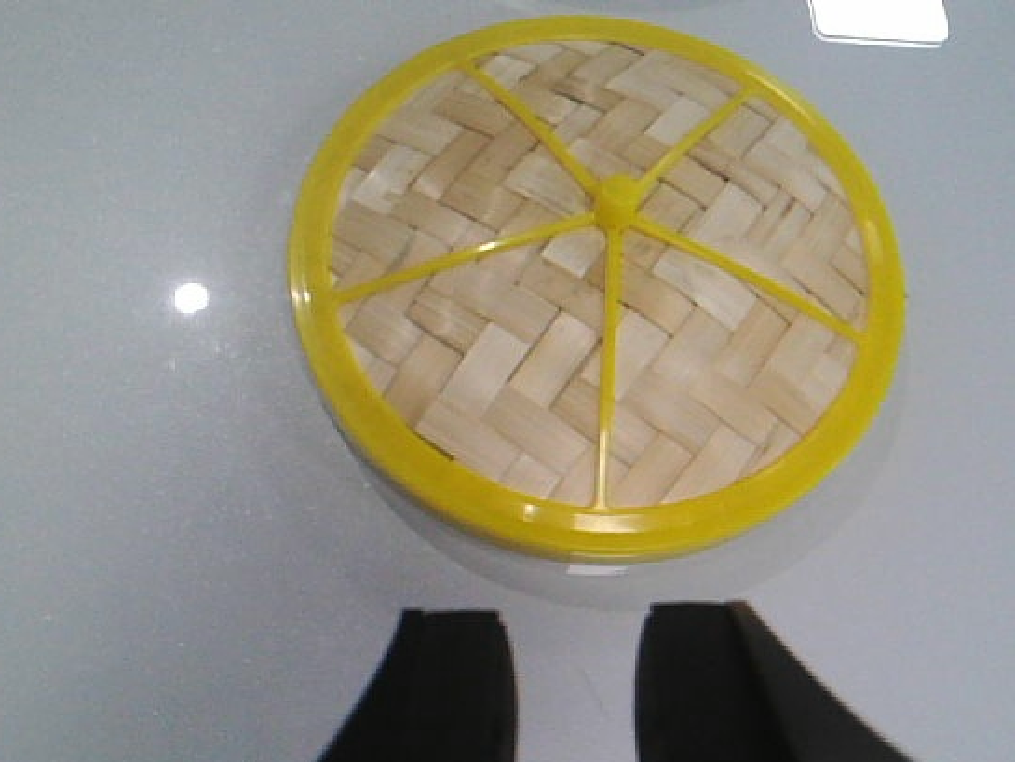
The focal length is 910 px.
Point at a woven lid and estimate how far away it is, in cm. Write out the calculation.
Pixel: (596, 271)
Edge pixels: (345, 117), (838, 455)
Apparent span = sqrt((838 - 345)^2 + (455 - 117)^2) = 598 px
Real span: about 21.1 cm
Distance = focal length * real span / apparent span = 910 * 21.1 / 598 = 32.1 cm
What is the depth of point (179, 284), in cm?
32.5
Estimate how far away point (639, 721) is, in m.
0.106
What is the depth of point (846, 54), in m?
0.403
